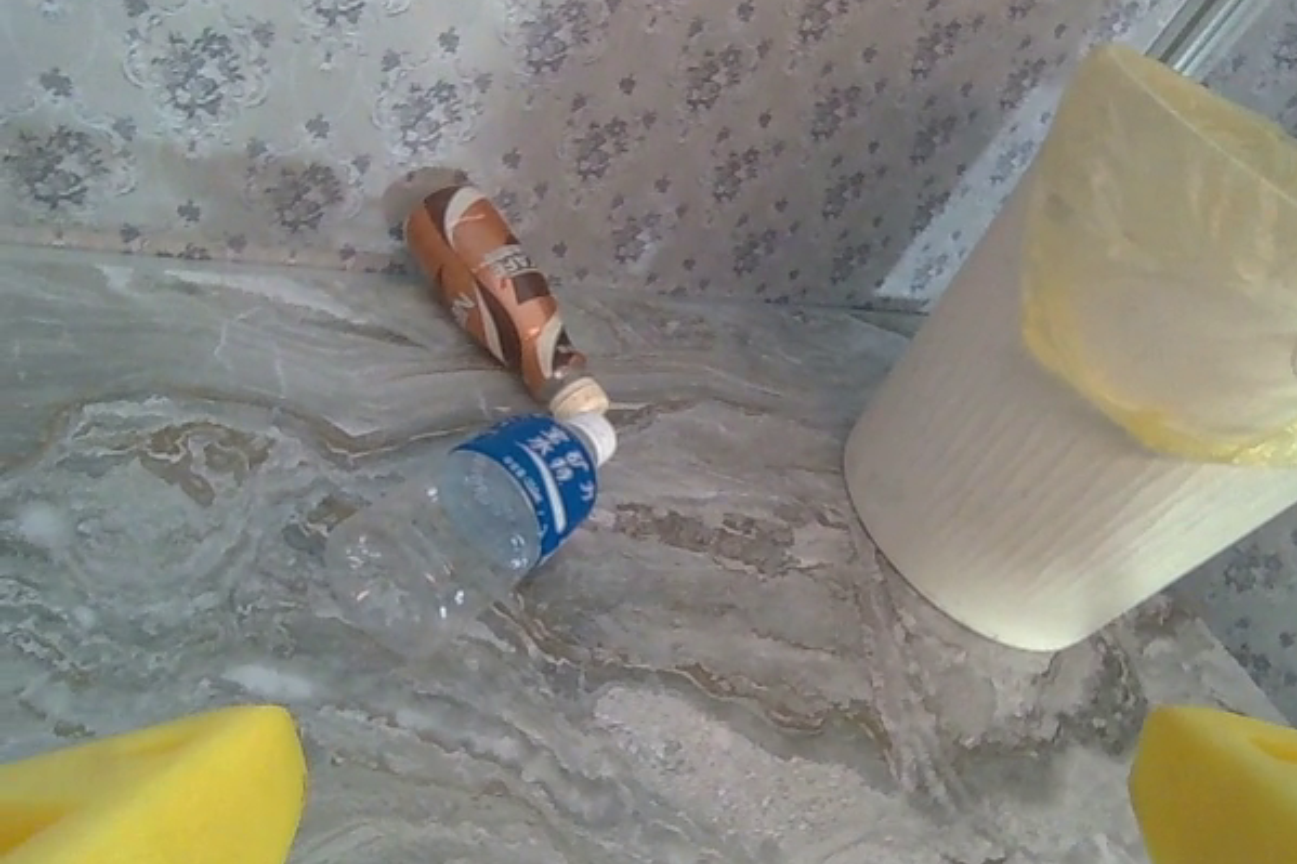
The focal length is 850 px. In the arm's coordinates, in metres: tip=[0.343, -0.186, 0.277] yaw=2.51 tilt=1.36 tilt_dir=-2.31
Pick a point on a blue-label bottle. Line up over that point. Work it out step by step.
Blue-label bottle: pixel (481, 533)
Where the gripper would land: below the picture
Gap right in the picture: about -0.014 m
Gap up in the picture: about 0.200 m
Picture right, in the arm's axes = (cos(yaw), sin(yaw)) = (cos(2.51), sin(2.51)) = (-0.807, 0.590)
Picture up, in the arm's axes = (-sin(yaw), cos(yaw)) = (-0.590, -0.807)
Move = gap right * picture right + gap up * picture up = -0.014 * (-0.807, 0.590) + 0.200 * (-0.590, -0.807) = (-0.107, -0.170) m
New position = tip + move = (0.343, -0.186) + (-0.107, -0.170) = (0.236, -0.356) m
Length of the move = sqrt((-0.107)^2 + (-0.170)^2) = 0.201 m
Lined up before the move (within 0.02 m)? 0.201 >= 0.02, so no
